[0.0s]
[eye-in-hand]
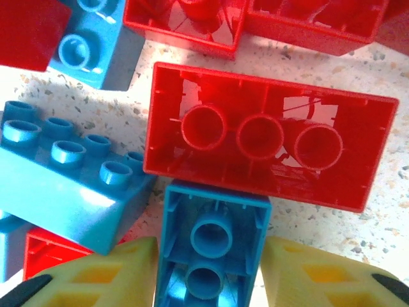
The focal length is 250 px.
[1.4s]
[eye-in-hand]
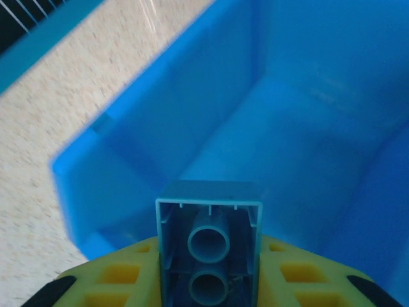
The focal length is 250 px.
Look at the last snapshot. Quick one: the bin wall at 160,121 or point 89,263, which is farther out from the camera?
The bin wall at 160,121.
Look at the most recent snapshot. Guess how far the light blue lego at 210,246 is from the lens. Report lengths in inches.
3.2 in.
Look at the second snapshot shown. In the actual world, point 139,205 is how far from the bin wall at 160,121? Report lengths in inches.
2.6 in.
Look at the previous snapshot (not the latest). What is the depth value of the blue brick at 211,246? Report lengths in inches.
3.1 in.
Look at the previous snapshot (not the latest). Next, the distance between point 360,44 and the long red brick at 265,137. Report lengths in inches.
1.4 in.
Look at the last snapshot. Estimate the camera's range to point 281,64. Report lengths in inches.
9.1 in.
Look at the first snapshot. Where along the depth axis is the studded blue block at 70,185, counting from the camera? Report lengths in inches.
2.7 in.
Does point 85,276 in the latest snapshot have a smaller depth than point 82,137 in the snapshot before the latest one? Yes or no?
Yes.
